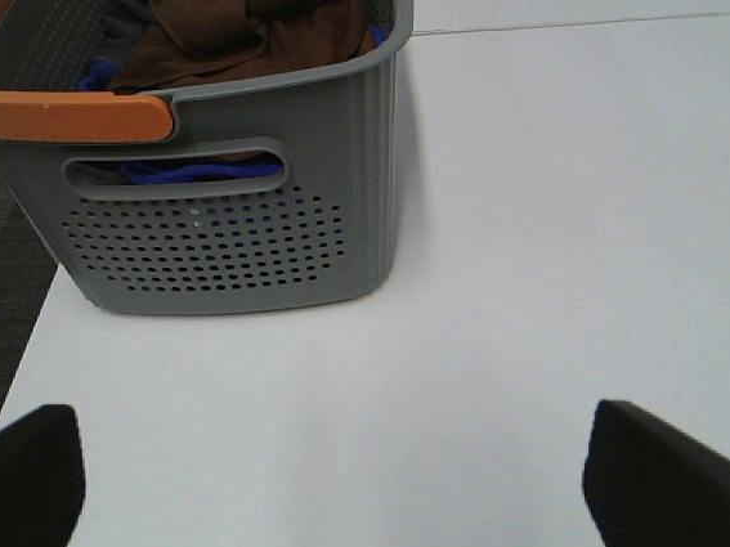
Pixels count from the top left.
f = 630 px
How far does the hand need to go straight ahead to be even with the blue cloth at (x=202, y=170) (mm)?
251 millimetres
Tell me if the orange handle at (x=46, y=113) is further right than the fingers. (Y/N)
N
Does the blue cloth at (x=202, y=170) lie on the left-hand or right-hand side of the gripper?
Left
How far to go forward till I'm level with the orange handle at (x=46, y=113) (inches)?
8.4 inches
